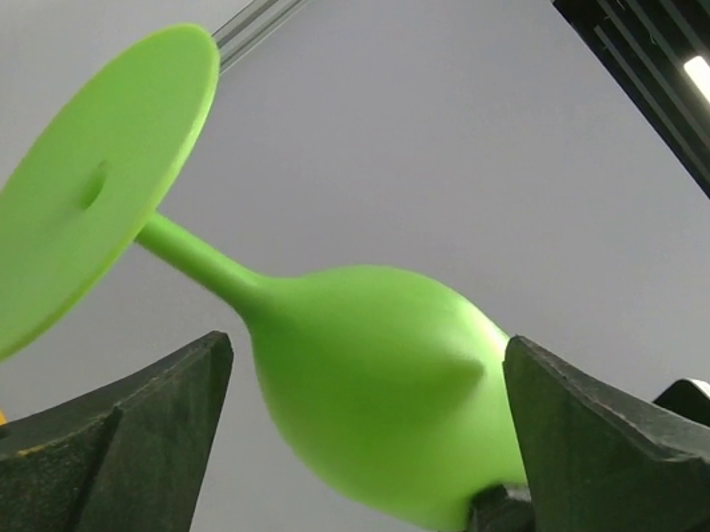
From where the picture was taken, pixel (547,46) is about 0.68m away.
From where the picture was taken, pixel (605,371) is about 0.67m away.
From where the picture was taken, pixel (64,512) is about 0.07m away.
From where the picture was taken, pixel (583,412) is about 0.09m away.
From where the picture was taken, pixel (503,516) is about 0.16m away.
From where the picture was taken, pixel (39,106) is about 0.56m away.
